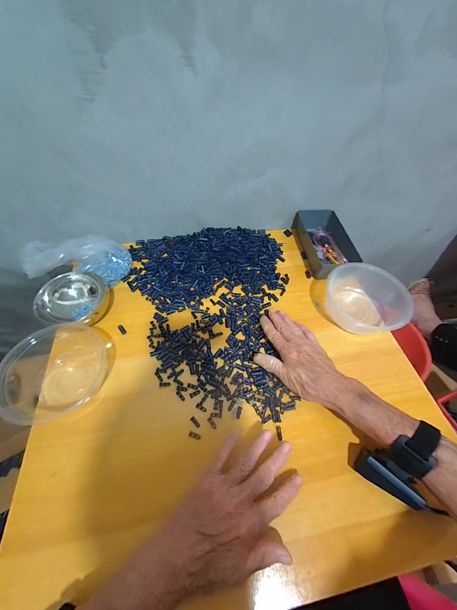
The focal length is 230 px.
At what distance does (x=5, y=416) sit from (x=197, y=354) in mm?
251

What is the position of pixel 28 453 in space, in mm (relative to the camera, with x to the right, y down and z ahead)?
(-257, 191, 299)

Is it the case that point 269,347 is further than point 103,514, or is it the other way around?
point 269,347

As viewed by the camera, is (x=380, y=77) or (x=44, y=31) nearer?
(x=44, y=31)

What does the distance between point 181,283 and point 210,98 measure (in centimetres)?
30.3

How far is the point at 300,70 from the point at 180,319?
1.424 ft

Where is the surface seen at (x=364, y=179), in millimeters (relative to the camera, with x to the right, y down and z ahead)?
(296, -274, 506)

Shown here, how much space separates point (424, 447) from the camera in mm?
253

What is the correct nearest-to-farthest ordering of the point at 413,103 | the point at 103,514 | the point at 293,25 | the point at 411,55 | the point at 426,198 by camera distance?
the point at 103,514
the point at 293,25
the point at 411,55
the point at 413,103
the point at 426,198

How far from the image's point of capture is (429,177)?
0.549 metres

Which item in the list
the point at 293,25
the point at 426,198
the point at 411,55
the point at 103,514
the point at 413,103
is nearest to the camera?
the point at 103,514

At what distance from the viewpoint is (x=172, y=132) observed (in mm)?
377

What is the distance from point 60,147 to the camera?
0.363 metres

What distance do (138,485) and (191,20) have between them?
572 millimetres

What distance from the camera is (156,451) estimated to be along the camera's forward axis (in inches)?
12.11

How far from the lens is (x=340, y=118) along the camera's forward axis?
0.406 m

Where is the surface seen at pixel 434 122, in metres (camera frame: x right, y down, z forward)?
(0.396, -0.351, 0.446)

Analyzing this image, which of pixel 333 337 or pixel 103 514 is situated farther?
pixel 333 337

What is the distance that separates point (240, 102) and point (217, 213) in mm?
198

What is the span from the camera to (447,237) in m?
0.734

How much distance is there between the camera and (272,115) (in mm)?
390

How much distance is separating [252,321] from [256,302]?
0.046 m

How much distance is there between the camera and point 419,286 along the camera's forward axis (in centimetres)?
92.6
